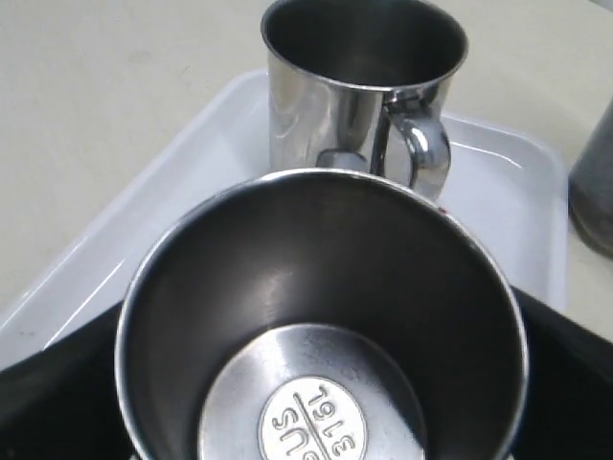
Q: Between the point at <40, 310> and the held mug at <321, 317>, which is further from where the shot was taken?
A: the point at <40, 310>
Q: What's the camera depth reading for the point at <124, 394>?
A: around 7 centimeters
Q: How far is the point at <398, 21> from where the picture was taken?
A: around 22 centimeters
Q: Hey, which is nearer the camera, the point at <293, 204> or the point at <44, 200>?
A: the point at <293, 204>
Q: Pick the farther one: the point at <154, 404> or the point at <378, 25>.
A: the point at <378, 25>
